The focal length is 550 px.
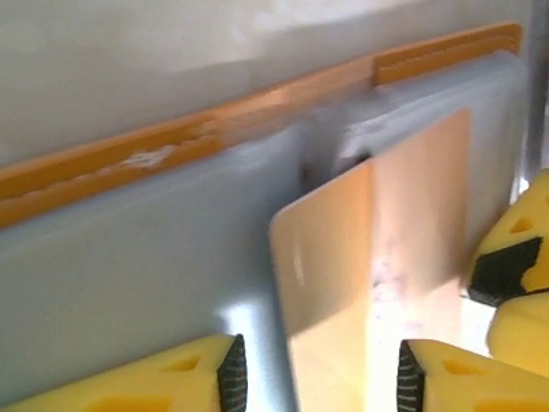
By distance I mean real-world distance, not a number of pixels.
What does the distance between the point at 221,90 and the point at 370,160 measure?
28 mm

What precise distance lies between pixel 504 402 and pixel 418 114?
53mm

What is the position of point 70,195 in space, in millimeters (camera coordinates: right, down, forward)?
(-27, -2, 76)

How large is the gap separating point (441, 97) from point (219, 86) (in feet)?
0.15

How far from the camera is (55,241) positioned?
74 millimetres

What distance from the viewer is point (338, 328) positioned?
10.4cm

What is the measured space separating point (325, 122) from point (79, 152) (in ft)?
0.14

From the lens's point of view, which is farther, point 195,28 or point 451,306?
point 451,306

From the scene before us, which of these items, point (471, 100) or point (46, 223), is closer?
point (46, 223)

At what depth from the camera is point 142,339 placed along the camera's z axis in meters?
0.09

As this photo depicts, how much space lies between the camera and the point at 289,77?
3.95 inches

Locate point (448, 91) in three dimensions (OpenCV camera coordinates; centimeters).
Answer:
(3.6, -2.3, 10.9)

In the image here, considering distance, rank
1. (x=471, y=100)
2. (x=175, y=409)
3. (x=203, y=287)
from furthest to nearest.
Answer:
(x=471, y=100) → (x=203, y=287) → (x=175, y=409)

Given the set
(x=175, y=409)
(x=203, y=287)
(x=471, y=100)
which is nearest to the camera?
(x=175, y=409)

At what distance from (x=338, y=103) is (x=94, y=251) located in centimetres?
5.2

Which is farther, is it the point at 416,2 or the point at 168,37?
the point at 416,2

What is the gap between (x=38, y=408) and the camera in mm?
70

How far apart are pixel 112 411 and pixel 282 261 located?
31 millimetres

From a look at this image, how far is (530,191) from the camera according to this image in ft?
0.45

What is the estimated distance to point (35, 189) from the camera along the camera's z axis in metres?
0.07

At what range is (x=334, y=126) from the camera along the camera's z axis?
9.5 cm

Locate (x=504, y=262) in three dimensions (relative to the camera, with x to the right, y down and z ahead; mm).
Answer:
(54, 13, 128)

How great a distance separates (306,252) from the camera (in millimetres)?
91
